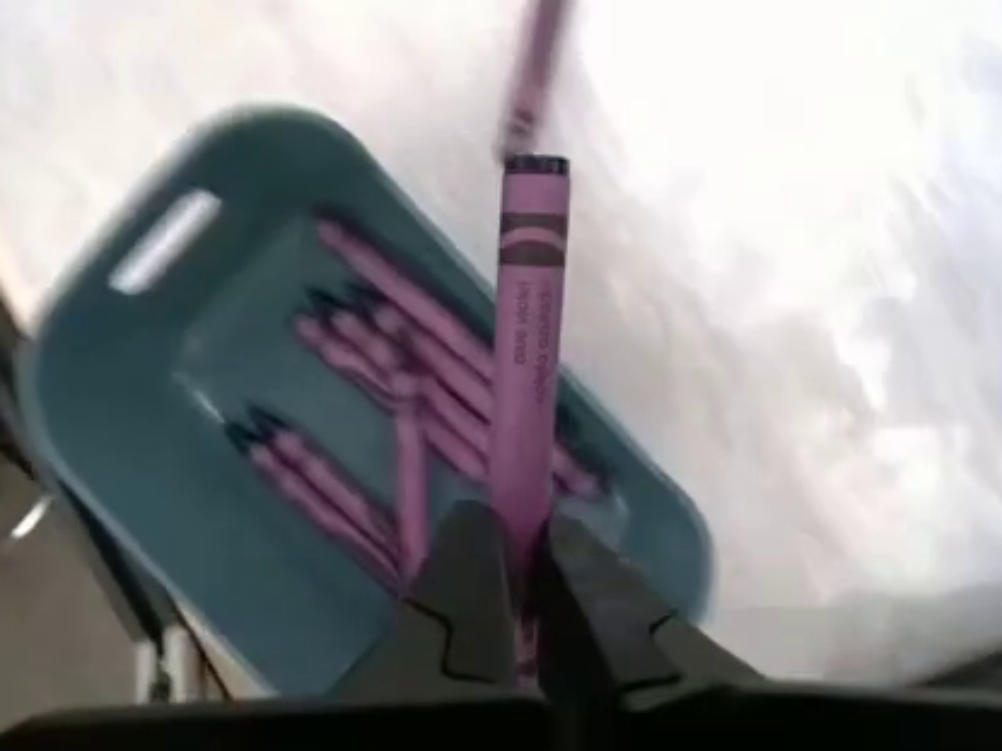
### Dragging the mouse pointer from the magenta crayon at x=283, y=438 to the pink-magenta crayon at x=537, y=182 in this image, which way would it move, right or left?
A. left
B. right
B

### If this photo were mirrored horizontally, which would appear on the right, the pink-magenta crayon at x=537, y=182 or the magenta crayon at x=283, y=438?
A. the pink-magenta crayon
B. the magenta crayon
B

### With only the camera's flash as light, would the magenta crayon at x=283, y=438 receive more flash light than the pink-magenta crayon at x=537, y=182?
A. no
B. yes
A

